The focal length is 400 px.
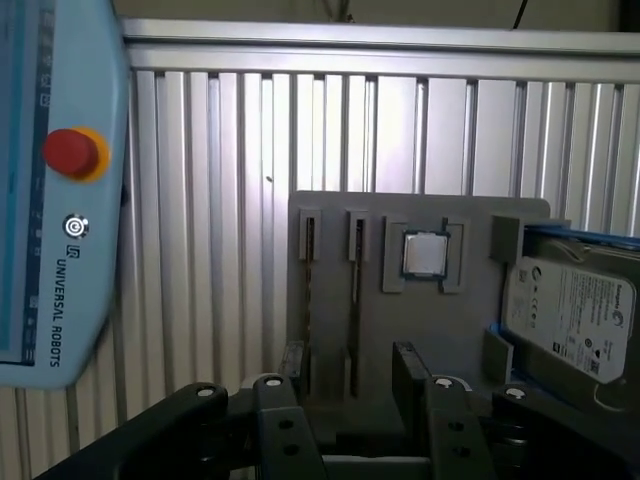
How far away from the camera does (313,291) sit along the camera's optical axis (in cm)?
31.0

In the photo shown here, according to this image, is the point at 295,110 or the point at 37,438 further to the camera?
the point at 37,438

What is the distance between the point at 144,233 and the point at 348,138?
0.17 metres

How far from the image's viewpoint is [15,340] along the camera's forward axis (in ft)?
0.93

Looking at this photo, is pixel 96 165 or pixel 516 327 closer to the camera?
pixel 96 165

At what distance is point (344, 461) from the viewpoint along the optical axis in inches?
3.16

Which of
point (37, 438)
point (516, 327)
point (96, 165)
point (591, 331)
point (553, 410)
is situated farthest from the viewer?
point (37, 438)

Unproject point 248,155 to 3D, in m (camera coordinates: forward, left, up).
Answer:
(0.303, 0.055, 0.068)

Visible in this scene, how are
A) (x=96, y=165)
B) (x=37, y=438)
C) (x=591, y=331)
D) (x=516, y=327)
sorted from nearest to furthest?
(x=591, y=331)
(x=96, y=165)
(x=516, y=327)
(x=37, y=438)

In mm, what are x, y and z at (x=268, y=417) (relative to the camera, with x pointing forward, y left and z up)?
(93, 12, -41)

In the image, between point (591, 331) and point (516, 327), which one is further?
point (516, 327)

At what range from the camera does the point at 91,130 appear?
0.864 feet

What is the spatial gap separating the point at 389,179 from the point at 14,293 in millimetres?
287

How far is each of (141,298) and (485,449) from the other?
0.960ft

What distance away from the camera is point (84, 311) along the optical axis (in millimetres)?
278

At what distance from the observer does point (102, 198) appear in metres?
0.27

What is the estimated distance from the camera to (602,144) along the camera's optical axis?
31.4cm

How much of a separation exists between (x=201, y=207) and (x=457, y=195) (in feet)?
0.65

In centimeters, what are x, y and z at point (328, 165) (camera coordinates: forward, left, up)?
(30.6, -0.6, 6.1)

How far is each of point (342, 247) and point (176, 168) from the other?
141 mm

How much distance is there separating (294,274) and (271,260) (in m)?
0.02

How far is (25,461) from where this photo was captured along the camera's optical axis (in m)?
0.32

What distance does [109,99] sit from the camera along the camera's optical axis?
262 millimetres
